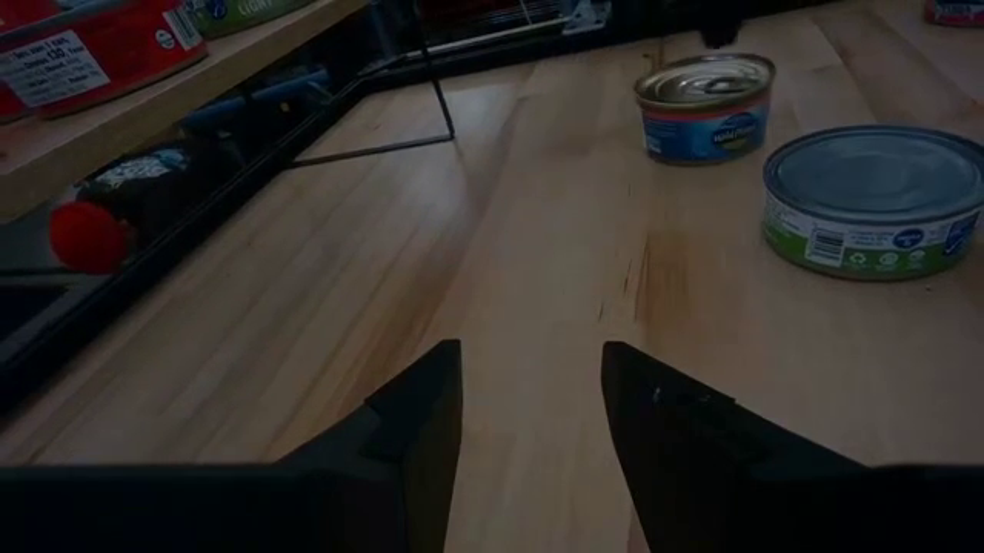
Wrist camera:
Operator: Which side of centre, left or right, is the only one the tuna tin at [701, 99] is absent from?
Robot: left
Operator: Which direction, right or left, would you tug the tuna tin at [701, 99] to get it nearer the middle of the image?
Robot: left
